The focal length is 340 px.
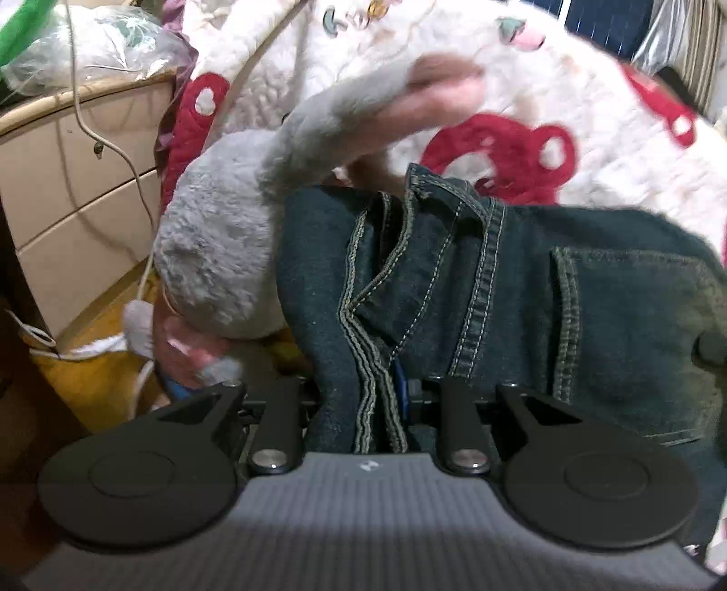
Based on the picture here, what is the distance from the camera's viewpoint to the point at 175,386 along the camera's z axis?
324 mm

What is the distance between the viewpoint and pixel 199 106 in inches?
14.97

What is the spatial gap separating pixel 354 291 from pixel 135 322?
0.369 meters

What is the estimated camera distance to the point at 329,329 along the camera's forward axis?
139 mm

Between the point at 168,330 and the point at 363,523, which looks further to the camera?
the point at 168,330

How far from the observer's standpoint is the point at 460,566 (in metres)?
0.035

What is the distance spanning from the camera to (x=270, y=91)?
0.423 meters

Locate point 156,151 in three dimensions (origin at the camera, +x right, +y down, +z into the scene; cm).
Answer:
(-32.7, -21.3, 42.7)

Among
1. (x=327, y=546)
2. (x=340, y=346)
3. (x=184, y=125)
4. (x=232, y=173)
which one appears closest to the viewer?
(x=327, y=546)

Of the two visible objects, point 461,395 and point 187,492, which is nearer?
point 187,492

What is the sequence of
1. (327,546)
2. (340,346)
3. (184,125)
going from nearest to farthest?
1. (327,546)
2. (340,346)
3. (184,125)

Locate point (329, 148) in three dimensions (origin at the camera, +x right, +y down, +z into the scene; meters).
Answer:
(-0.024, -0.089, 0.205)

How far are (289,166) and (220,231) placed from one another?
69 millimetres

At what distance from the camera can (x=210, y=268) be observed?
0.770 ft

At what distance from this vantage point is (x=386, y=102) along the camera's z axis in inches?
6.92

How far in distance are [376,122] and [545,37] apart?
0.372 meters

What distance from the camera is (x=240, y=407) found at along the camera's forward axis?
0.085m

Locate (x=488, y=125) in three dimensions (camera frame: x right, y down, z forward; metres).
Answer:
(0.146, -0.195, 0.359)

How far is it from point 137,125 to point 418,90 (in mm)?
435

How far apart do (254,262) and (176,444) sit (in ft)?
0.634

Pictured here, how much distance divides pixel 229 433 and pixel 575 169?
44.9cm

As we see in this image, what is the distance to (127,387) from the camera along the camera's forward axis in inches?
15.18
